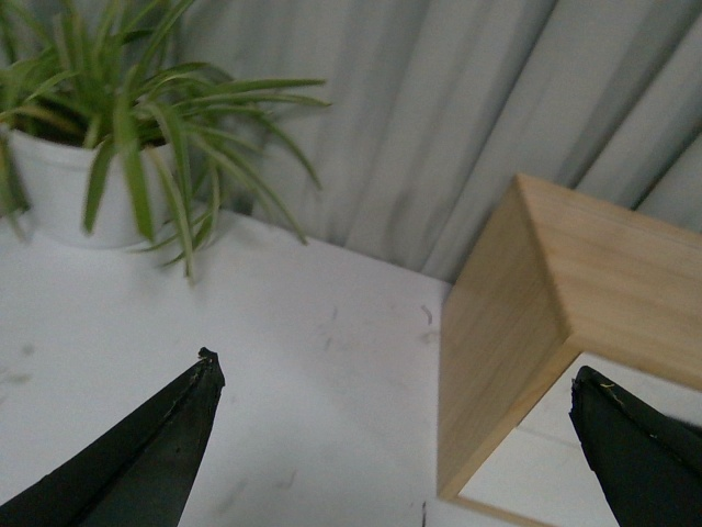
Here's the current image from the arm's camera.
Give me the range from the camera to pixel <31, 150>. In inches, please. 16.0 inches
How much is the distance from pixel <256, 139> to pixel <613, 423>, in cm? 52.9 centimeters
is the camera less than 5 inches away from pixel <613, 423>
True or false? true
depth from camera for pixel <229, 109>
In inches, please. 19.4 inches
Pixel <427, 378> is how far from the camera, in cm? 47.3 centimeters
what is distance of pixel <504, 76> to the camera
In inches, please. 17.7 inches
